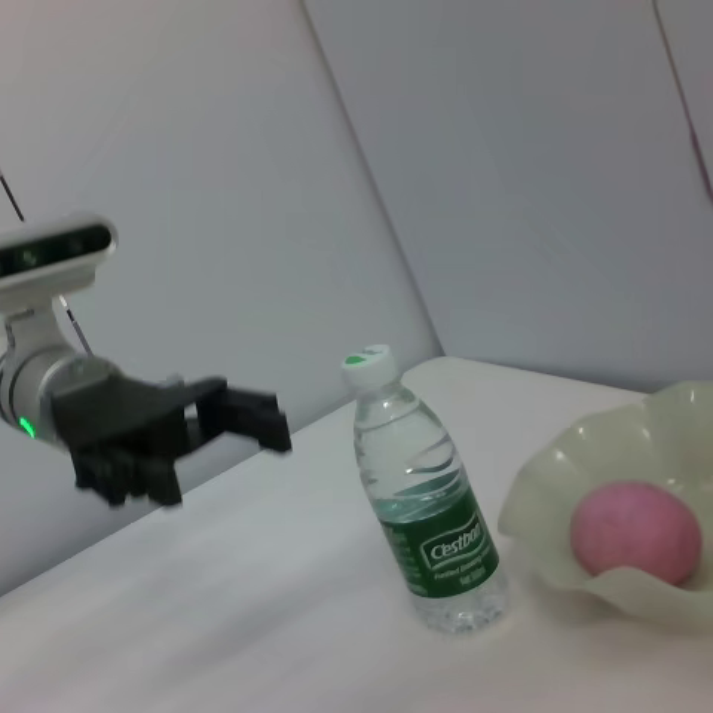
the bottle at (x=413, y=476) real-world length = 18cm
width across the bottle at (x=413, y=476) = 6cm
